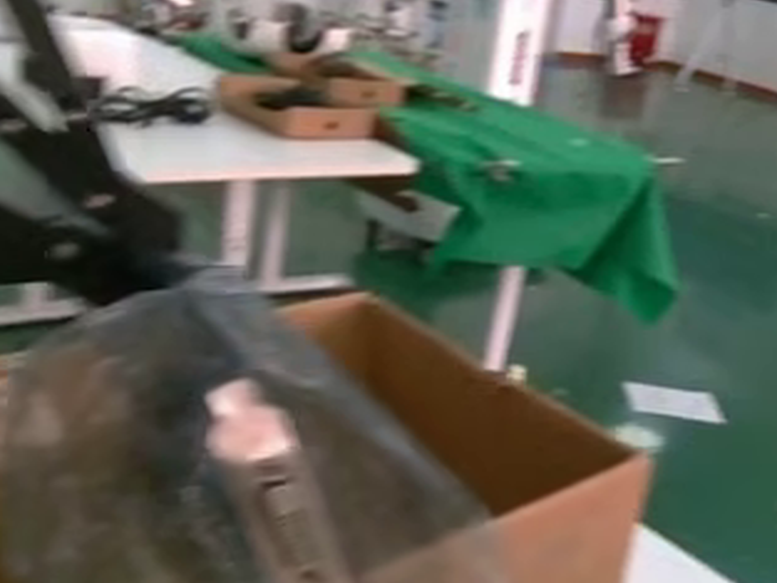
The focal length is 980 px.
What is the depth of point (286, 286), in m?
2.859
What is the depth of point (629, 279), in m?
2.145
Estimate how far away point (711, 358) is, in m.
3.026
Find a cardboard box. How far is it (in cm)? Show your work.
Position in the image: (239, 93)
Edges: (220, 84), (373, 135)
Apparent span = √((373 − 220)² + (135 − 84)²) = 161 px
Real span ≈ 28.9 cm
Depth = focal length × real span ÷ apparent span = 980 × 28.9 ÷ 161 = 175.9 cm
